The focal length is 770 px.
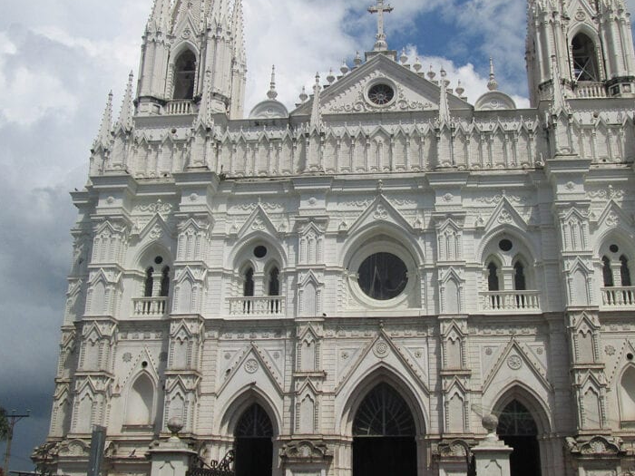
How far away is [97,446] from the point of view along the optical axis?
592 inches

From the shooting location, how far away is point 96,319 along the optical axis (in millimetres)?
28261

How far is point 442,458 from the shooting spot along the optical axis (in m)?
25.2

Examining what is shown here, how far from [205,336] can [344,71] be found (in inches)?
486

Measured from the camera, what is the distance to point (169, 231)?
30008 mm

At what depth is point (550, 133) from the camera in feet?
95.0

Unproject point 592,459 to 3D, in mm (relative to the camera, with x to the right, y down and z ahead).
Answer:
(8836, 7103, 24447)

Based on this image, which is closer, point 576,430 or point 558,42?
point 576,430

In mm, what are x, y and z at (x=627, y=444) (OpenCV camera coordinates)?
(10325, 6896, 25313)

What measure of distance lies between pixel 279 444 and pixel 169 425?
414 inches

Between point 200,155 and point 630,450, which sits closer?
point 630,450

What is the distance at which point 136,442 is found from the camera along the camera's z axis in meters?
27.6

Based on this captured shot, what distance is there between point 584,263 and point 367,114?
10.3m

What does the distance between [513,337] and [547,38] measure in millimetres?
13199

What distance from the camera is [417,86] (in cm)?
3114

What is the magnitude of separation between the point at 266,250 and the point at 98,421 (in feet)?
27.8

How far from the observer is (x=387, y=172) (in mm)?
29478

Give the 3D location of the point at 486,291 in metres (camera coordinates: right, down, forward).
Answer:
(6.17, 1.95, 27.77)

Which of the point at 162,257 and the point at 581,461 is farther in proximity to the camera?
the point at 162,257

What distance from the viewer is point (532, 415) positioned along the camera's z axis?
87.7ft

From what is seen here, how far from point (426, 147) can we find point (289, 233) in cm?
630
